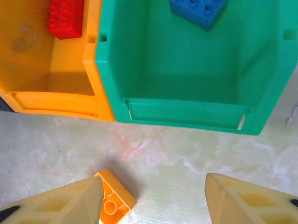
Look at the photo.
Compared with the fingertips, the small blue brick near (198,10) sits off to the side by 4.3cm to the right.
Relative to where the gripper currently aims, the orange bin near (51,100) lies 9.8cm to the left and 0.9cm up.
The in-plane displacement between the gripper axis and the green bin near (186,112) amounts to 2.7cm to the right and 1.2cm up.
